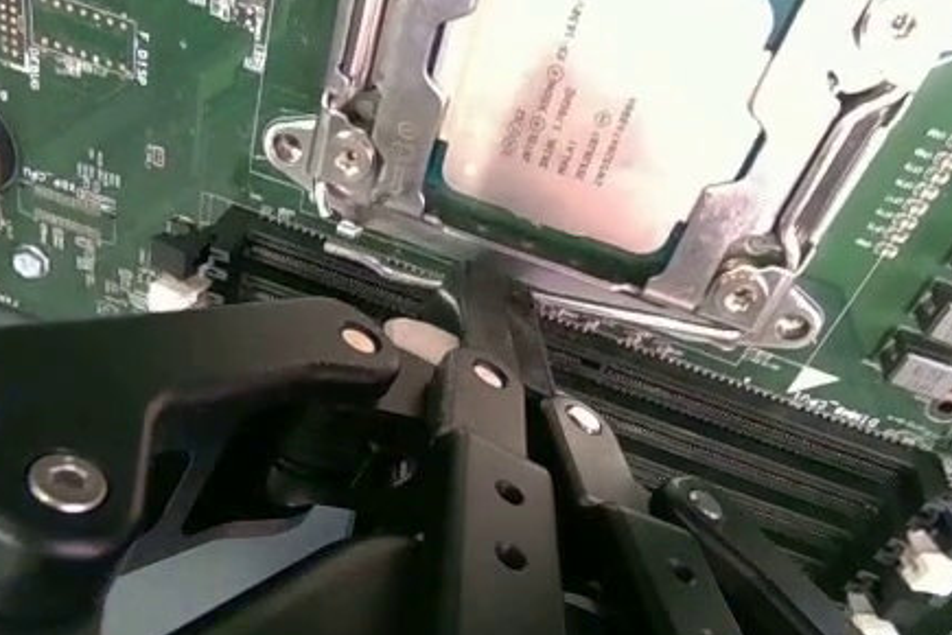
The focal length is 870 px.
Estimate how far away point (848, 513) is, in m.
0.169
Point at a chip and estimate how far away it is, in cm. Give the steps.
Location: (602, 71)
Endpoints: (448, 44), (757, 138)
Apparent size = √((757 − 448)² + (138 − 44)²) = 323 px
Actual size ≈ 4.9 cm
Distance = focal length × actual size / apparent size = 870 × 4.9 / 323 = 13.2 cm
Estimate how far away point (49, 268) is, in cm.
18.9
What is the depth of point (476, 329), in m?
0.133
